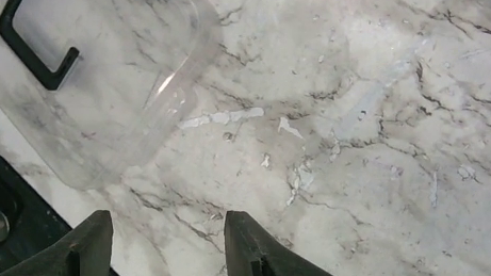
Question: If the goal is to get the marble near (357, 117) nearer the photo's vertical midline, should I tap its left or right side?
Answer: Right.

Question: If I widen the canvas only on the side opposite where the marble lies relative to the gripper, do I extend the right or left edge?
Answer: Left.

Question: To crop the lid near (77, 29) out of the photo while keeping the marble, which edge should you trim from: top or bottom?
Answer: Top.

